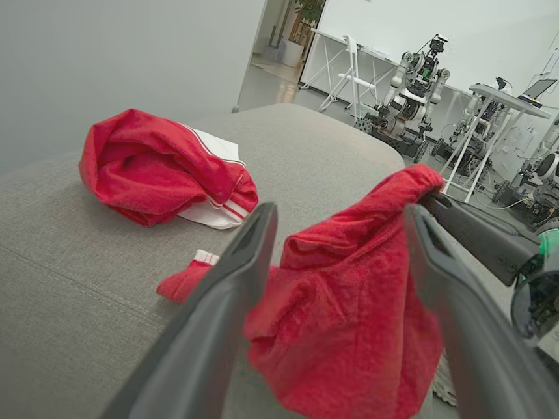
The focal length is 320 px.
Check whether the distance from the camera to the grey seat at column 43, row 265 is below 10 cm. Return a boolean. False
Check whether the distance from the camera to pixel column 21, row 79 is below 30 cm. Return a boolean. False
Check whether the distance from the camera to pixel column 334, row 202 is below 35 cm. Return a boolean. False
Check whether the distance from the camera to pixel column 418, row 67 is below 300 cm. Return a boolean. True
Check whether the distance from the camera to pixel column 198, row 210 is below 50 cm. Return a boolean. True
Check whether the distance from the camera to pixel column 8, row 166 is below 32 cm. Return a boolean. False
